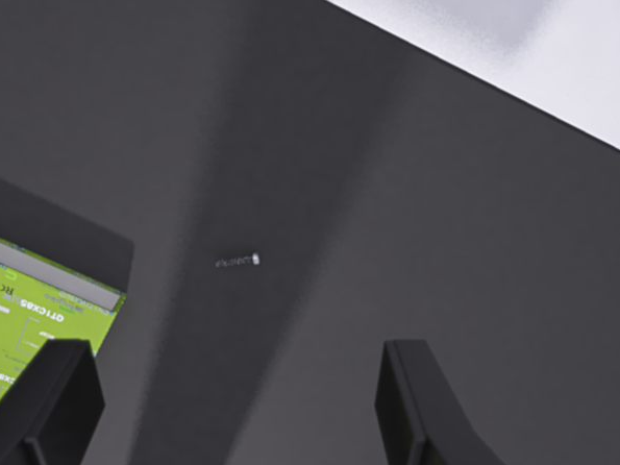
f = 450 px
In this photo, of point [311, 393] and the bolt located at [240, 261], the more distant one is point [311, 393].
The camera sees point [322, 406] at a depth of 27.0 centimetres.
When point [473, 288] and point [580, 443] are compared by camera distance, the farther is point [580, 443].
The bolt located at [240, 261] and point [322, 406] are 11.3 centimetres apart.
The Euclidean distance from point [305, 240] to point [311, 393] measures 10.3 centimetres.
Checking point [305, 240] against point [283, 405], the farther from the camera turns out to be point [283, 405].
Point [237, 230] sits 21.4 centimetres from the camera.
